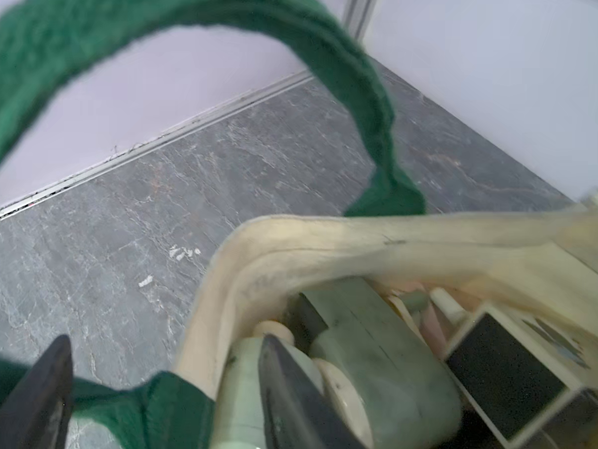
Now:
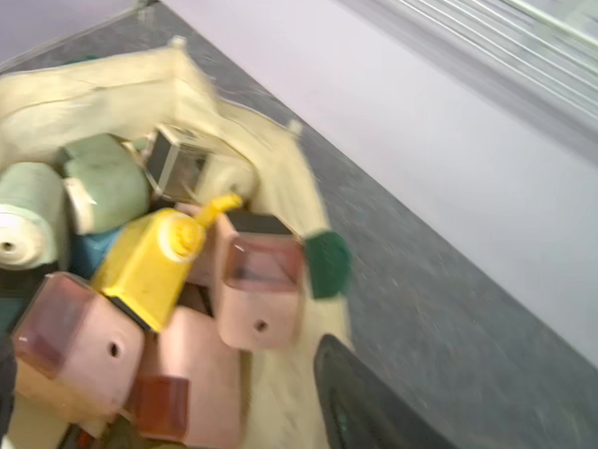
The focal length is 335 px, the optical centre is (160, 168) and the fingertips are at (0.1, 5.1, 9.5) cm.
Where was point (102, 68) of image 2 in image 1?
[421, 223]
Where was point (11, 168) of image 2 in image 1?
[247, 340]
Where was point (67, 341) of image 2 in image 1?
out of view
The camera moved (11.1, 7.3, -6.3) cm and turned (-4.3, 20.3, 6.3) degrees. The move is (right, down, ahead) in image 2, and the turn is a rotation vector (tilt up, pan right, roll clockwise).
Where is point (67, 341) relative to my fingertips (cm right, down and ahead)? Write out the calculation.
In image 1: out of view, so can't triangulate
Depth ≈ 21.4 cm
Right of the camera ≈ -5.9 cm
Down from the camera ≈ 10.3 cm
Offset = (right, down, depth) − fingertips = (-5.9, 10.3, 21.4) − (0.1, 5.1, 9.5) = (-6.0, 5.2, 11.9) cm
Between the fingers? no
